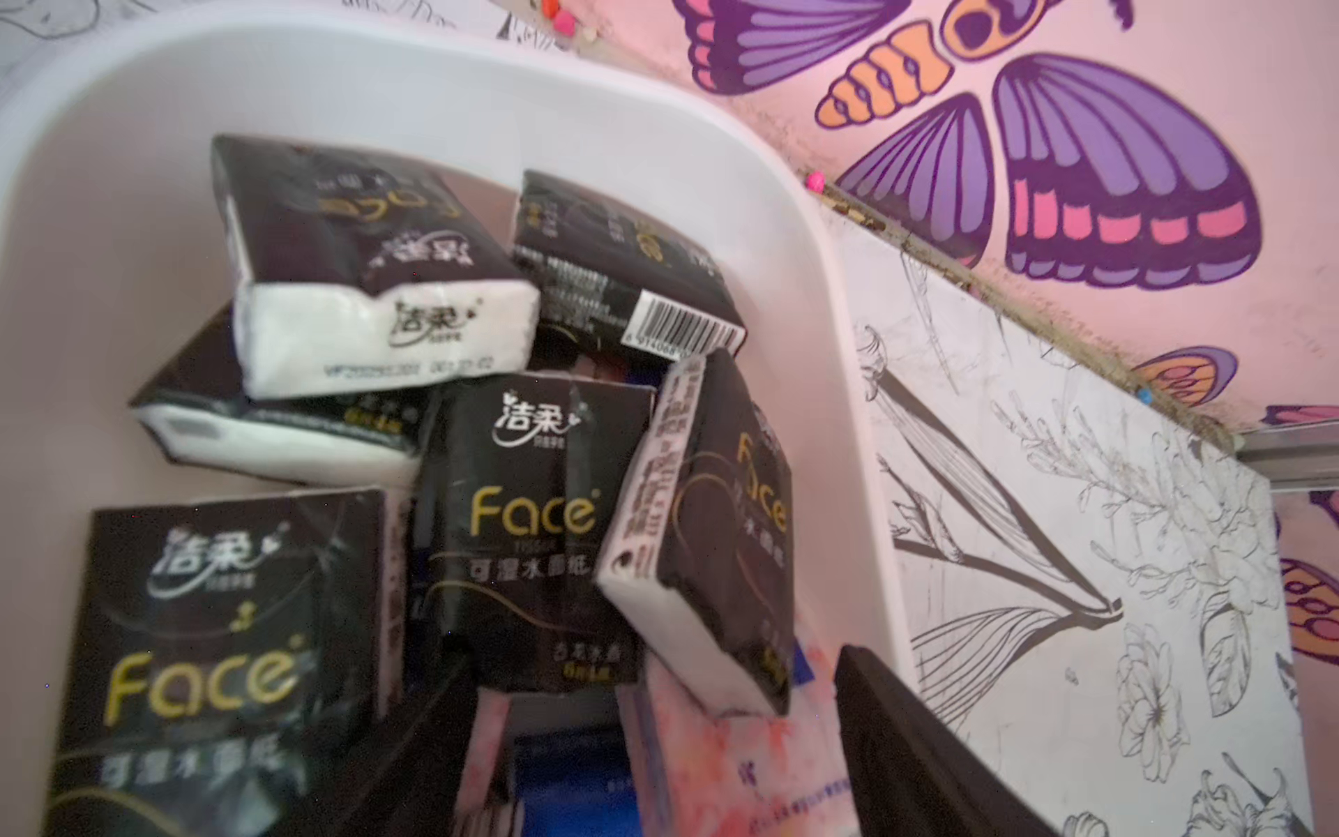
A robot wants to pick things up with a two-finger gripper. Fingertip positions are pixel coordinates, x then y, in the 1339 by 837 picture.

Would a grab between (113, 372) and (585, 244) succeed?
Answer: Yes

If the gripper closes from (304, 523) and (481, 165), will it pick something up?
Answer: No

